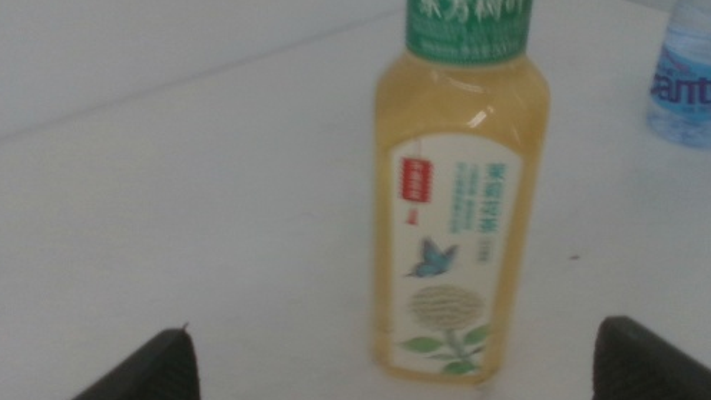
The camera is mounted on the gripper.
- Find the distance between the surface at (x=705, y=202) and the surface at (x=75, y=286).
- The distance is about 36.3 cm.
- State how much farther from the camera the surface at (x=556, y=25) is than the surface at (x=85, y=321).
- The surface at (x=556, y=25) is farther by 29.3 cm.
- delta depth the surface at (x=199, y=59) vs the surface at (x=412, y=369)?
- Something like 25.1 cm.
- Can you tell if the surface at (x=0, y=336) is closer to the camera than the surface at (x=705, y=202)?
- yes
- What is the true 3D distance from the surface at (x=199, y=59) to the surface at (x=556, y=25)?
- Straight line: 33.2 cm.
